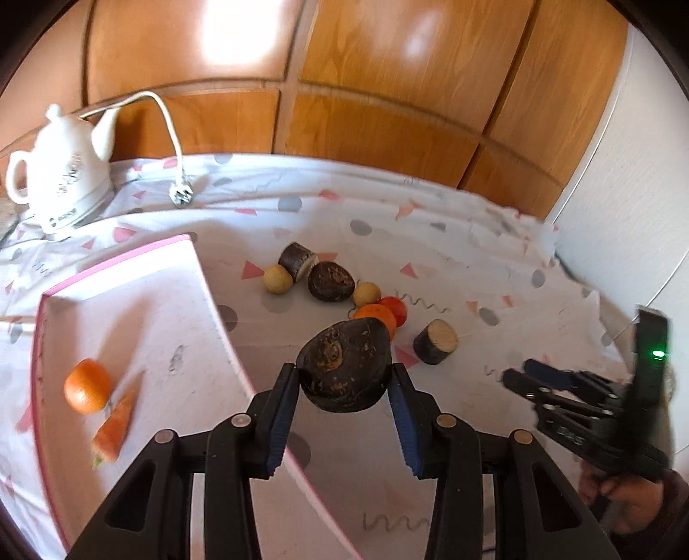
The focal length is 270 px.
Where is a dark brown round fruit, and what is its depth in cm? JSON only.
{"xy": [345, 366], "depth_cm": 10.9}
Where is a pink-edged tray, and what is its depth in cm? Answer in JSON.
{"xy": [179, 309], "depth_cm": 19.8}
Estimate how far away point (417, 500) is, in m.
0.146
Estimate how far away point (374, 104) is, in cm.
34.8
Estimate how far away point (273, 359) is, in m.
0.198
